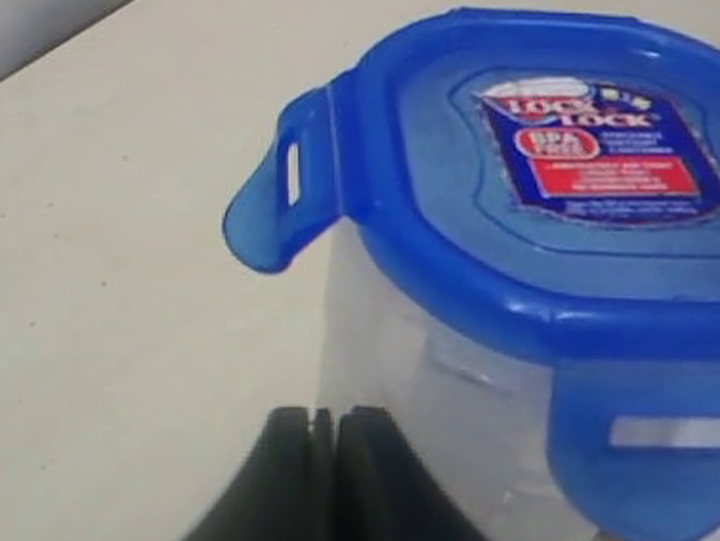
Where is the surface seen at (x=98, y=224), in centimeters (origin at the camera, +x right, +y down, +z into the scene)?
(-10.3, -1.8, 36.7)

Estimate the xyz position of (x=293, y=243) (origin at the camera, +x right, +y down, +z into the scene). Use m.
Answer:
(-0.011, -0.004, 0.149)

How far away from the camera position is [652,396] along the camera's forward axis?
12.8cm

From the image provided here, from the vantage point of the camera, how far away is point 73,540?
28.0 cm

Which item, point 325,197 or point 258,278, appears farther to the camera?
point 258,278

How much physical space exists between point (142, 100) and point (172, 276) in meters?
0.11

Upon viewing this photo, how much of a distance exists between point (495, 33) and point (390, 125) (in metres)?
0.04

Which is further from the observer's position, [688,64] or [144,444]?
[144,444]

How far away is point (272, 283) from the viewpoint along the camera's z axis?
1.173 ft

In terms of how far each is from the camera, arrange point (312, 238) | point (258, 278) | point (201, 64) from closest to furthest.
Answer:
1. point (312, 238)
2. point (258, 278)
3. point (201, 64)

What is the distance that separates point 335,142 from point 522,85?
3.8cm

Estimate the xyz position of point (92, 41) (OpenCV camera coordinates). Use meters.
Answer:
(-0.127, -0.109, 0.445)

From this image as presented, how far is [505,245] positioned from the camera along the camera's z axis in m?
0.14

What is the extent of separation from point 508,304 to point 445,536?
0.05 meters

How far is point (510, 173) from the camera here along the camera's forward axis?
0.15 metres

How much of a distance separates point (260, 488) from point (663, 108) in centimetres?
10.6

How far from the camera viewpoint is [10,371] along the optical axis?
0.32 m

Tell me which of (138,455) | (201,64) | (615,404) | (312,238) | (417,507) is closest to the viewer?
(417,507)

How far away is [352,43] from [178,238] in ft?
0.53

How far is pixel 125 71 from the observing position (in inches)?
17.05

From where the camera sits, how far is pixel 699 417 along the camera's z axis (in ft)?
0.42

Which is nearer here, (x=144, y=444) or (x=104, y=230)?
(x=144, y=444)

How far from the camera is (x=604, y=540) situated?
30.2 centimetres
